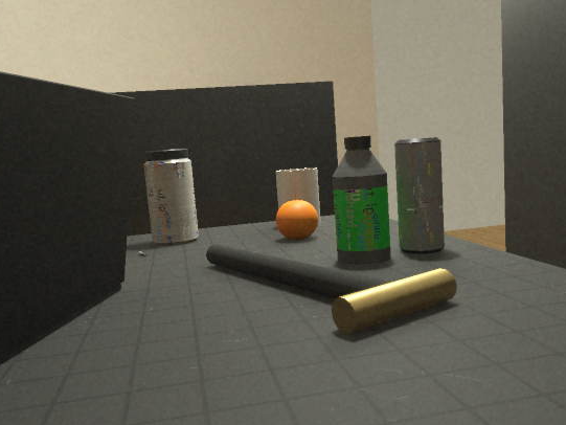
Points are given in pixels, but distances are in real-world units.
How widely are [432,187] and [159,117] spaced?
716 mm

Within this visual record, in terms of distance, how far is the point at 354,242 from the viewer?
0.61 meters

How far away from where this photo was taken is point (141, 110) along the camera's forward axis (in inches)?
45.66

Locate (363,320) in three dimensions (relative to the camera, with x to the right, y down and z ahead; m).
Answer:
(0.057, 0.076, 0.383)

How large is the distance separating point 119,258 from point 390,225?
45.9 cm

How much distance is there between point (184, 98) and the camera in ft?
3.85

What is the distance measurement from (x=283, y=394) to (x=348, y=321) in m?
0.10

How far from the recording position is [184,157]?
837 mm

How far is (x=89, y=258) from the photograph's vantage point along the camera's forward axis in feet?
1.62

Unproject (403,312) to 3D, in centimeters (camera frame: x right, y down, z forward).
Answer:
(9.1, 7.5, 40.9)

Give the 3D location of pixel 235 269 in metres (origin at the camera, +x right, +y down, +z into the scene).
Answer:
(-0.052, 0.064, 0.609)

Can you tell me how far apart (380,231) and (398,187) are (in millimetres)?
70

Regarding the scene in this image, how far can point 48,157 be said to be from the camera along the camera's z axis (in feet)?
1.35

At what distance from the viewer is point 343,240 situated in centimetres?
61.6

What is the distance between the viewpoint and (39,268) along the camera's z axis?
41.5 centimetres

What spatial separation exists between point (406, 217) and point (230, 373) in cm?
36.3

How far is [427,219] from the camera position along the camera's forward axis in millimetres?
629
